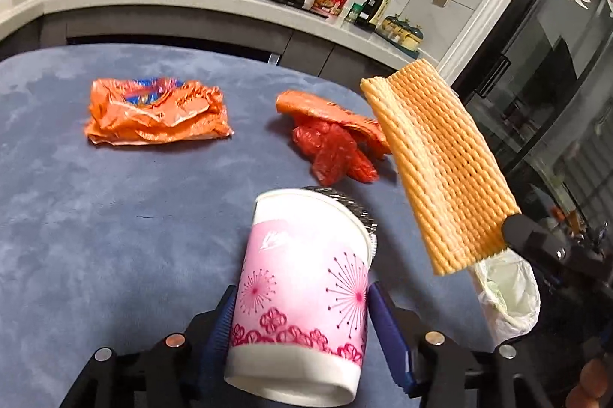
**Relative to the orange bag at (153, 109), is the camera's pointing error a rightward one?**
yes

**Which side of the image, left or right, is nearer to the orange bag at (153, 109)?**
left

